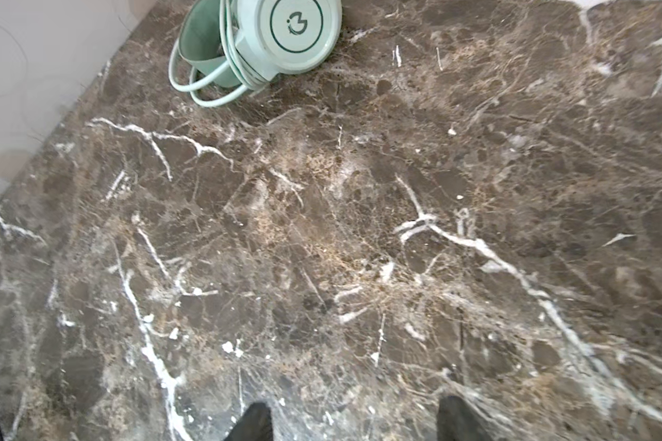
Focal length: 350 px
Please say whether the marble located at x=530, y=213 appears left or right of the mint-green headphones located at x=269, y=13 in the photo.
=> Right.
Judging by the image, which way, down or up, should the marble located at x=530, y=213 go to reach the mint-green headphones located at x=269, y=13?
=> Up.
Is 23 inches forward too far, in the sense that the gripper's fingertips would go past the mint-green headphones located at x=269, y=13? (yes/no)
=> Yes.
